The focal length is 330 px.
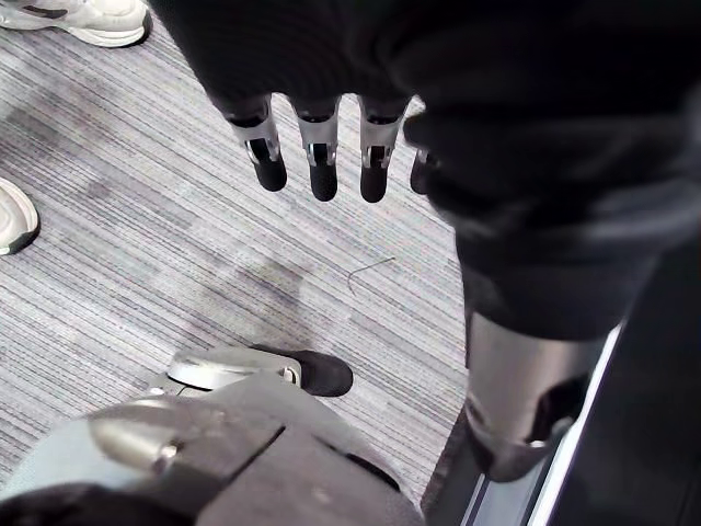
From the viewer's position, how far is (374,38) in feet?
0.194

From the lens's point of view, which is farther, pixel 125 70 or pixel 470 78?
pixel 125 70

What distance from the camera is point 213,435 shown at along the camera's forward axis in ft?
0.393

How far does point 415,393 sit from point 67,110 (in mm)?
740

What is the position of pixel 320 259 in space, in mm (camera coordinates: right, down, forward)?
(-69, -24, 578)

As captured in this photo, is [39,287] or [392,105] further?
[39,287]

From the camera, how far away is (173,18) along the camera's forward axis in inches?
2.70

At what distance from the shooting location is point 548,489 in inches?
17.06

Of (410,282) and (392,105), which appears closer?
(392,105)

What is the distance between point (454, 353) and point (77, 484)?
0.560 metres

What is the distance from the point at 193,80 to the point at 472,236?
0.685 m

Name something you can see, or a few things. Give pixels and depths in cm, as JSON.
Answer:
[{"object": "striped floor", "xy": [130, 242], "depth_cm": 52.4}]

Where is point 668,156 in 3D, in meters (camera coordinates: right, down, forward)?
(0.046, -0.017, 0.050)

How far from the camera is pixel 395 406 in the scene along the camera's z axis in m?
0.558

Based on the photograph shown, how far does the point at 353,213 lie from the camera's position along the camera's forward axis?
1.979 ft

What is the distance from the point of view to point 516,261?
0.065 m

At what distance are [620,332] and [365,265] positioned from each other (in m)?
0.398

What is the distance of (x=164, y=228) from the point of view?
1.759 ft
